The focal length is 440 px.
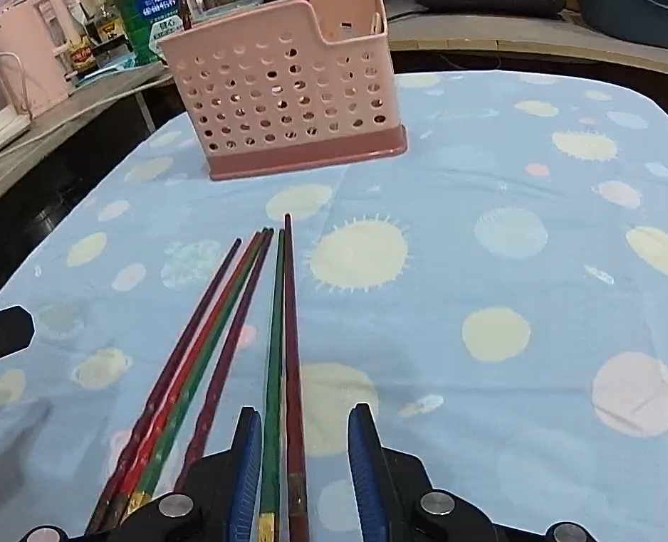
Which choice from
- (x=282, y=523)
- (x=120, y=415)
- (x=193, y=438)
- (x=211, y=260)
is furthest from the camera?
(x=211, y=260)

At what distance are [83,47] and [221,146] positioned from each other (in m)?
0.881

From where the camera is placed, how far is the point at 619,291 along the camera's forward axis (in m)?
0.211

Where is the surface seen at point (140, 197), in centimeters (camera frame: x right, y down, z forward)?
(-19.7, -7.9, 41.9)

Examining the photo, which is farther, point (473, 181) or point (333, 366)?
point (473, 181)

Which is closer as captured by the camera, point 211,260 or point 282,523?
point 282,523

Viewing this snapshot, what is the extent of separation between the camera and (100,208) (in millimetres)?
425

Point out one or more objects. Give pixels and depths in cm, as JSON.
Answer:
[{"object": "maroon chopstick", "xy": [295, 404], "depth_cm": 20.2}]

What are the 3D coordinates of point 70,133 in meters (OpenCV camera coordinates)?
(-0.369, -0.207, 0.527)

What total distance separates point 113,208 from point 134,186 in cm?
4.3

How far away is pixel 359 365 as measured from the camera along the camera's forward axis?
8.43 inches

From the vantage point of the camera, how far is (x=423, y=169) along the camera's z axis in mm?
338

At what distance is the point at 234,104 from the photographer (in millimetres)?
350

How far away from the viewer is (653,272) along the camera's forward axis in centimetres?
21.5

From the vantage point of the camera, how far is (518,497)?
0.483ft

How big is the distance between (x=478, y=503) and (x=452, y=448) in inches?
1.10

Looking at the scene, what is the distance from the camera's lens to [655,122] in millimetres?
367

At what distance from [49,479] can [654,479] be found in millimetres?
302
